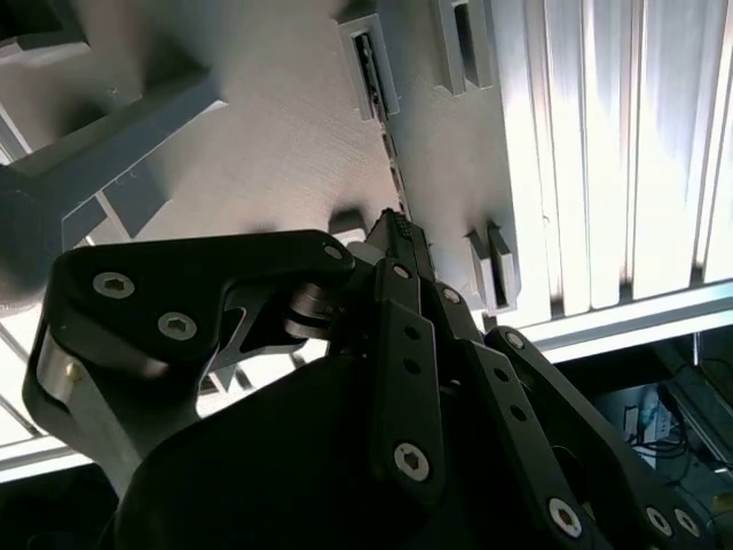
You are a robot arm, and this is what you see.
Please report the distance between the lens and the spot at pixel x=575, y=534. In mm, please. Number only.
65
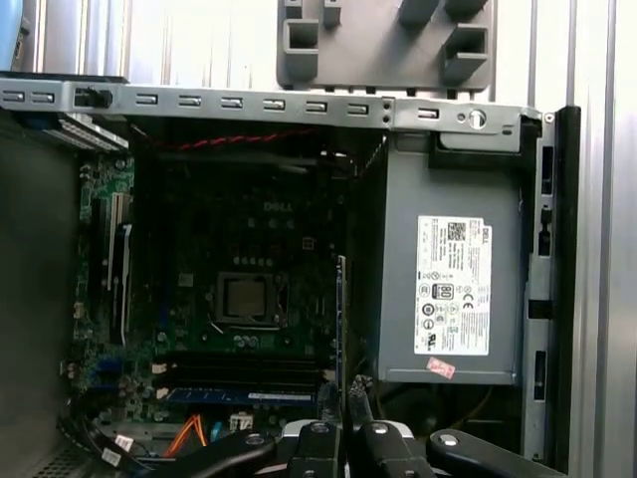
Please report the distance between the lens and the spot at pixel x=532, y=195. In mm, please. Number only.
216
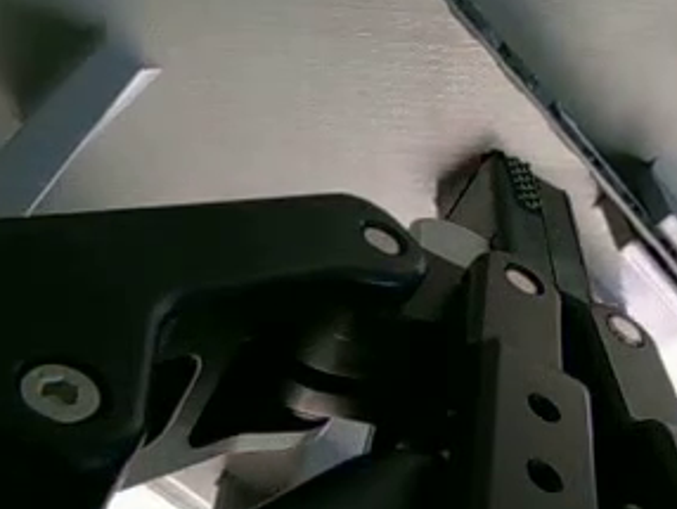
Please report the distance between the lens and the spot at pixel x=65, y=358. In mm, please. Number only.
82
